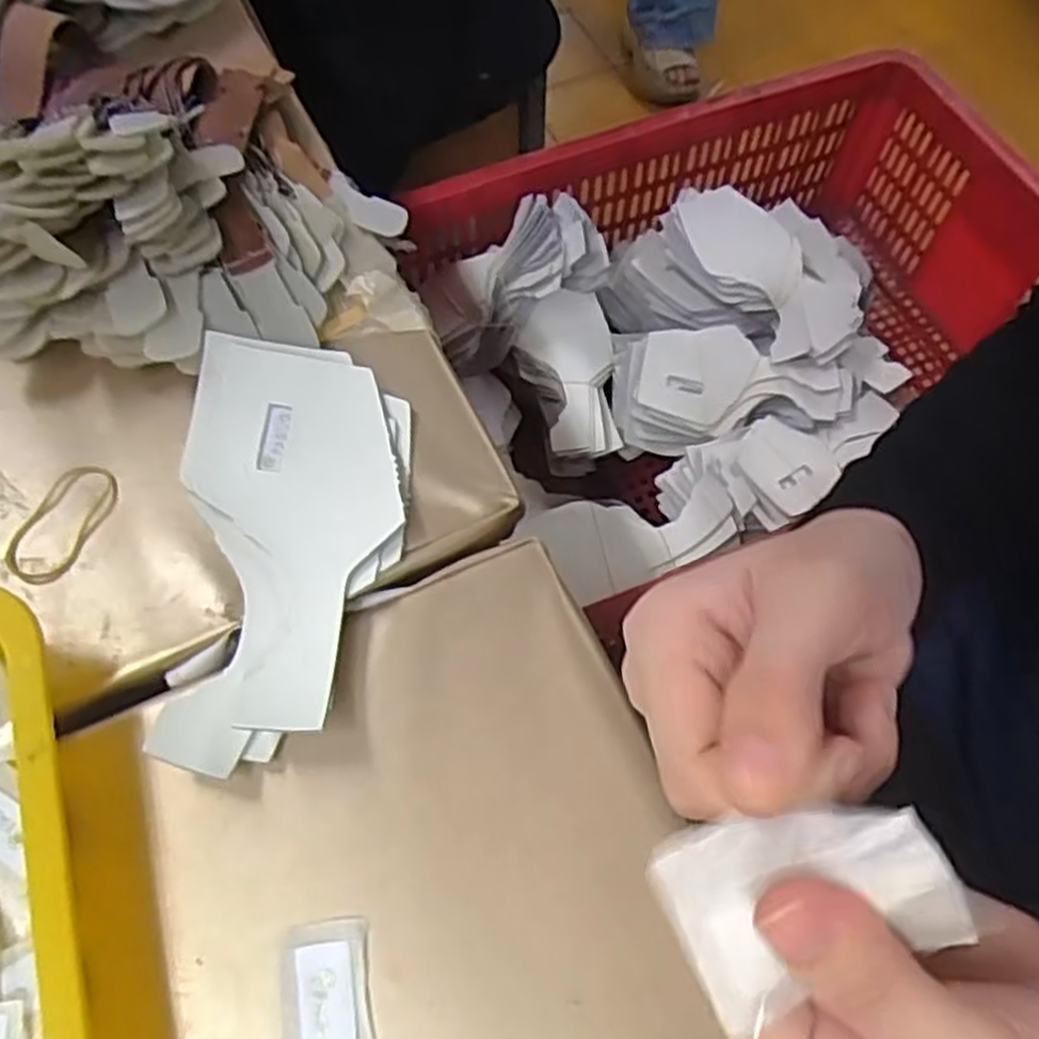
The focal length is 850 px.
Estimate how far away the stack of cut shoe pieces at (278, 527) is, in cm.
37.7
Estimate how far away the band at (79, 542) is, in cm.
38.6
